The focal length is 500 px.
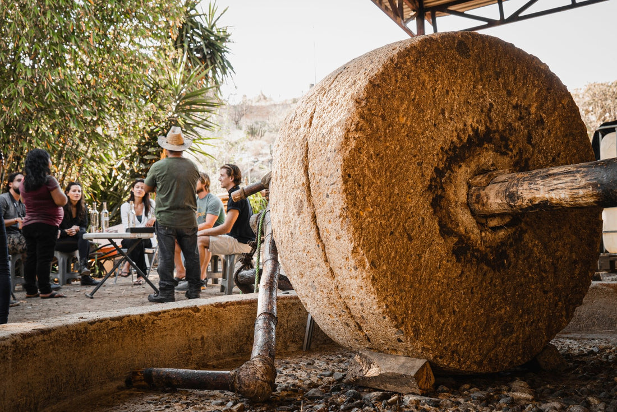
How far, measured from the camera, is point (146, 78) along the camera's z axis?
9.22 meters

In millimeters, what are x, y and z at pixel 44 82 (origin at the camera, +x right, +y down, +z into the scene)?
(-3734, -1742, 7023)

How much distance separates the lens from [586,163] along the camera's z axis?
1.57 meters

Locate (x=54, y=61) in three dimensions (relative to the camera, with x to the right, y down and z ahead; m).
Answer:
(-3.66, -2.09, 7.18)

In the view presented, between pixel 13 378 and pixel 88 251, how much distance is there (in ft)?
20.0

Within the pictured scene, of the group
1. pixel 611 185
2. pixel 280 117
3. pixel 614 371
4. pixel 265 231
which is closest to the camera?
pixel 611 185

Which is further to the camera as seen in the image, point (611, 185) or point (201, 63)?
point (201, 63)

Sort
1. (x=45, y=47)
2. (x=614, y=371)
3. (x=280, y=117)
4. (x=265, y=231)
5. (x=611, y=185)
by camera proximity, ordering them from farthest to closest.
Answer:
1. (x=280, y=117)
2. (x=45, y=47)
3. (x=265, y=231)
4. (x=614, y=371)
5. (x=611, y=185)

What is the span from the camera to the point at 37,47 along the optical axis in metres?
6.82

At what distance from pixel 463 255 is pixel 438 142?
41 cm

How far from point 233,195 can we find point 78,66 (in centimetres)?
665

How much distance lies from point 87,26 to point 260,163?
18.8 meters

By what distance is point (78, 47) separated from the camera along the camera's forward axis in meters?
7.47

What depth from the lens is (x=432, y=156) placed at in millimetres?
1741

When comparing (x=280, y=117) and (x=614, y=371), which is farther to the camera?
(x=280, y=117)

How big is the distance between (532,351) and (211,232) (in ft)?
13.1

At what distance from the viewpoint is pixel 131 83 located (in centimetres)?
852

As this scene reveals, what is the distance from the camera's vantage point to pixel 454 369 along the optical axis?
175 cm

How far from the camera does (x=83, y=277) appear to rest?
6758mm

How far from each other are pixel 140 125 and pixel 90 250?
8.79ft

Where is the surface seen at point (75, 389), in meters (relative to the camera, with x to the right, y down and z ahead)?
(-0.83, 0.65, 1.76)

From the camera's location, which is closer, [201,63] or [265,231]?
[265,231]

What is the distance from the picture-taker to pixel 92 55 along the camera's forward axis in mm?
7734
